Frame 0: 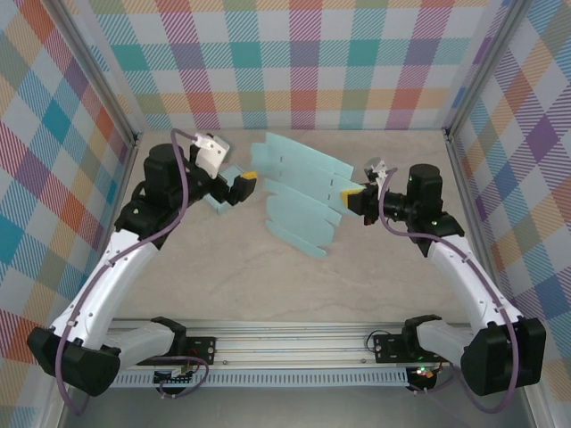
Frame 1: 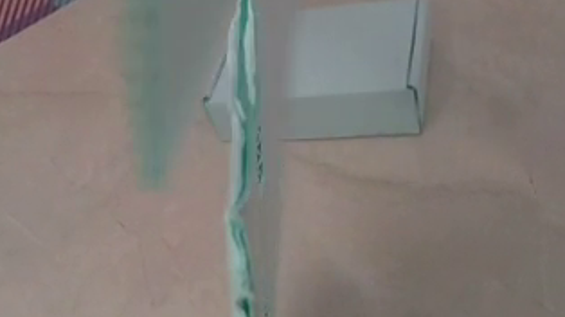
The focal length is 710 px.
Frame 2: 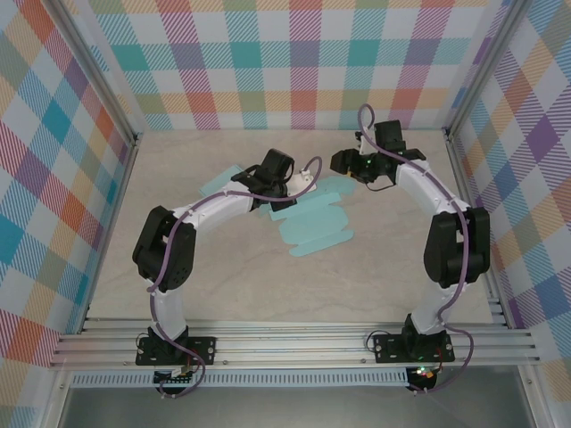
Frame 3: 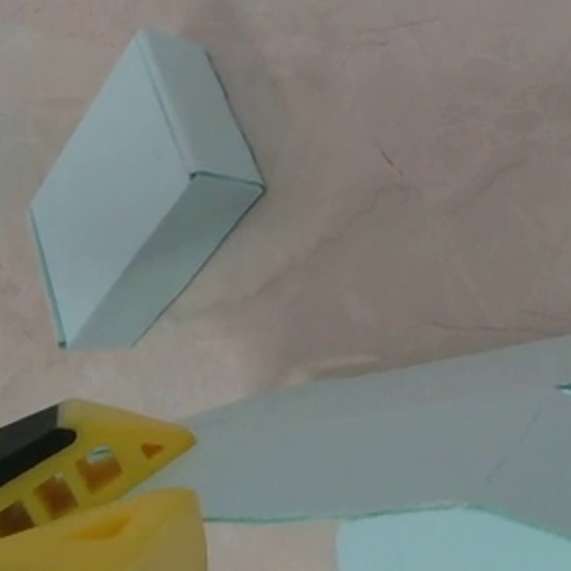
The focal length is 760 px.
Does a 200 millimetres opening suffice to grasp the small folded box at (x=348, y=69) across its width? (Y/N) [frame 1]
Y
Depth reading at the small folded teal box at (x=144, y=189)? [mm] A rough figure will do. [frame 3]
378
